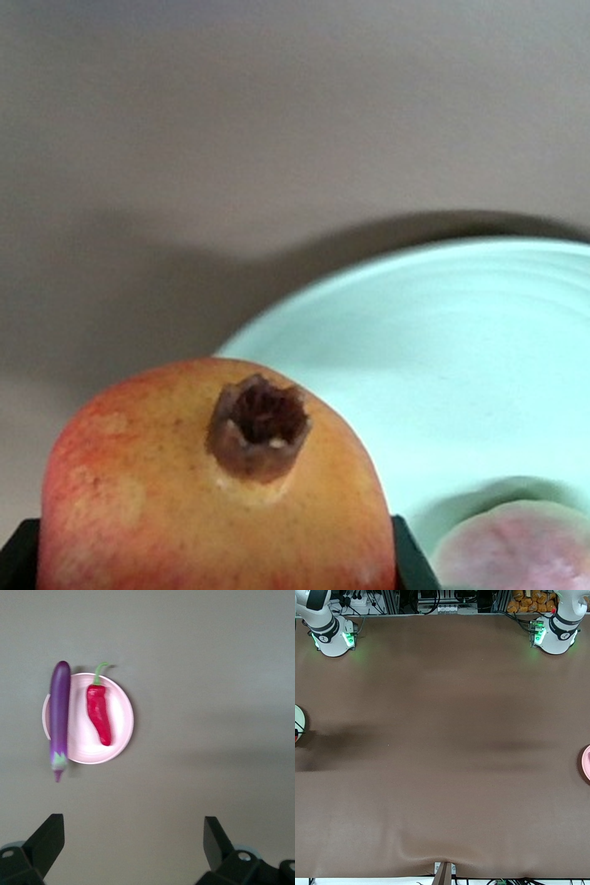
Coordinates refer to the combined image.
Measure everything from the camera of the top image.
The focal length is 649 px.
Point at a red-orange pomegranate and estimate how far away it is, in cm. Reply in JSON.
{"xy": [214, 549], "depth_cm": 11.1}
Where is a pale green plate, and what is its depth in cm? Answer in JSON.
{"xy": [554, 354], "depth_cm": 22.2}
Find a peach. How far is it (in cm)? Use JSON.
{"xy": [547, 564], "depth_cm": 21.7}
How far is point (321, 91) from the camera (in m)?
0.18
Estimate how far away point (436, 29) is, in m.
0.18
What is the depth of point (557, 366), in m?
0.23
